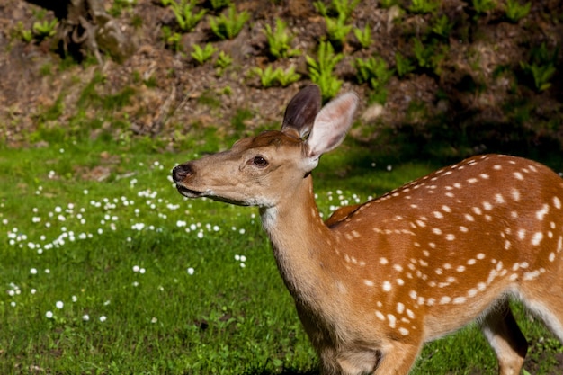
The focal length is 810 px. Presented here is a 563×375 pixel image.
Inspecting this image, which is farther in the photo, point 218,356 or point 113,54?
point 113,54

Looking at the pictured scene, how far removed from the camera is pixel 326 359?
4.88m

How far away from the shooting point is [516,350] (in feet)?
19.3

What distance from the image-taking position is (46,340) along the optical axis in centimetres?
670

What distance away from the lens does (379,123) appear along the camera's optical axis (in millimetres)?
13828

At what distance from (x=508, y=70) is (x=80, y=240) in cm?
832

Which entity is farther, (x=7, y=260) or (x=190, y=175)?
(x=7, y=260)

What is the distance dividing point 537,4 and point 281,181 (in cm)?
1178

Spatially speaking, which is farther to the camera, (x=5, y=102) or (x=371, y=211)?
(x=5, y=102)

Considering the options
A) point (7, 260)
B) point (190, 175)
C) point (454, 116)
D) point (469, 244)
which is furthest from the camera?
point (454, 116)

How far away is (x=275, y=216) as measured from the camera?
4.44 m

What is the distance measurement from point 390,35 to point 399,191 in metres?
9.83

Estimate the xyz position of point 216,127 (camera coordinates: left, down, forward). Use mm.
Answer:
(1128, -1043, 14094)

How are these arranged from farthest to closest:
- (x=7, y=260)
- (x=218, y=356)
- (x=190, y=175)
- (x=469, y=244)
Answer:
1. (x=7, y=260)
2. (x=218, y=356)
3. (x=469, y=244)
4. (x=190, y=175)

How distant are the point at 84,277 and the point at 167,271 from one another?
2.69 ft

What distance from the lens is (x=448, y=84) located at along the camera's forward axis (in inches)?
552

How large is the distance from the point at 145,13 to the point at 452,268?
1199 centimetres

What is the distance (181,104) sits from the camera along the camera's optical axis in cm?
1452

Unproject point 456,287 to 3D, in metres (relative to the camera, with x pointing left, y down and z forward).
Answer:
(-1.09, 0.62, 5.09)

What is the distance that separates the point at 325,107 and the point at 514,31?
11.0 metres

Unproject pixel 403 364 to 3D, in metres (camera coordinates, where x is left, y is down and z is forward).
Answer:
(-0.71, 1.03, 4.74)

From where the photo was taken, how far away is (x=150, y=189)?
11.5 meters

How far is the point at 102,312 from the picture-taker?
723 centimetres
